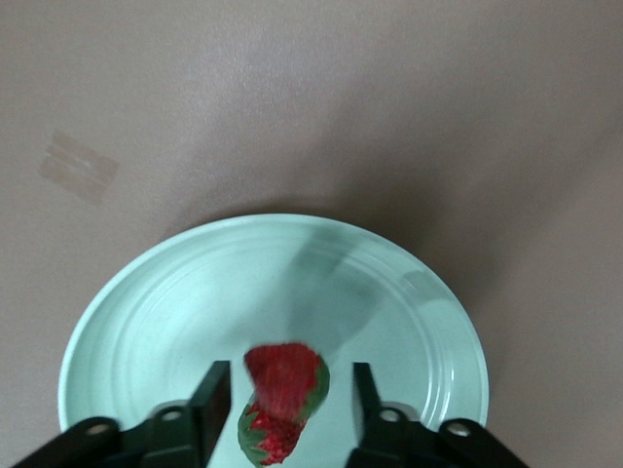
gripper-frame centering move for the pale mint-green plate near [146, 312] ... left 6.8 centimeters / up 2.7 centimeters
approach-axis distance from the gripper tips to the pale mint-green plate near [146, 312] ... 1.3 centimeters
